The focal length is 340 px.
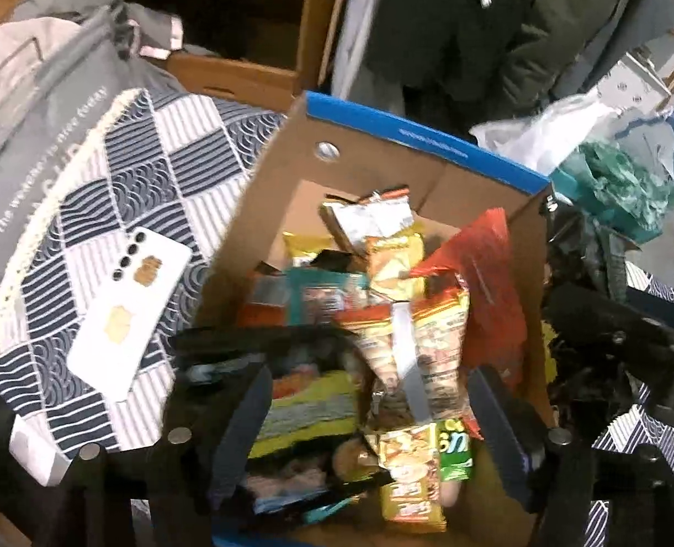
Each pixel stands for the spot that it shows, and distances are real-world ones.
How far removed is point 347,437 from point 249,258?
0.468 ft

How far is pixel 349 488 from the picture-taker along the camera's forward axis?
14.4cm

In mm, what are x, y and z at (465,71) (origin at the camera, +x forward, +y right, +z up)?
(433, 192, 318)

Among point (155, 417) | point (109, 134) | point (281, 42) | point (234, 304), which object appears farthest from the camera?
point (281, 42)

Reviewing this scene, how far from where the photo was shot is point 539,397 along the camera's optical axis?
188 mm

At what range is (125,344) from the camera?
24.9 cm

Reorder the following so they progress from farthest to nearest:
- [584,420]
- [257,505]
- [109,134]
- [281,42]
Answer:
[281,42], [109,134], [257,505], [584,420]

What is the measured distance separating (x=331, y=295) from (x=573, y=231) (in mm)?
124

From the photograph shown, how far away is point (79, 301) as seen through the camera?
9.95 inches

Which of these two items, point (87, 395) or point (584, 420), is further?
point (87, 395)

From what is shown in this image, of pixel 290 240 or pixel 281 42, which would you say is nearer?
pixel 290 240

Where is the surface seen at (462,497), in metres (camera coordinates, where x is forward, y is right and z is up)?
(0.225, 0.102, -0.190)

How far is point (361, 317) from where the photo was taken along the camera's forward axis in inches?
6.84

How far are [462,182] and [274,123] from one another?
0.217m

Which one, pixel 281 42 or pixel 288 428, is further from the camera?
pixel 281 42

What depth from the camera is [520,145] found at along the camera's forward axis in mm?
421

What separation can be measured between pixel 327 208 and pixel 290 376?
180mm

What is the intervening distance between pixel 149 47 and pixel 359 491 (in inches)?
35.53

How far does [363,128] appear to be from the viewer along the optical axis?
255 mm

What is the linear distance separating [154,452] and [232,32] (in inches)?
34.91

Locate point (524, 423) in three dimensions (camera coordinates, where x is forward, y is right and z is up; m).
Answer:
(0.072, 0.048, -0.039)

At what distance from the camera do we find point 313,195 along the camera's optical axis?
32.7 cm

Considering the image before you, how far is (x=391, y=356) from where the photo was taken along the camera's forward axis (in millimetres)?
157
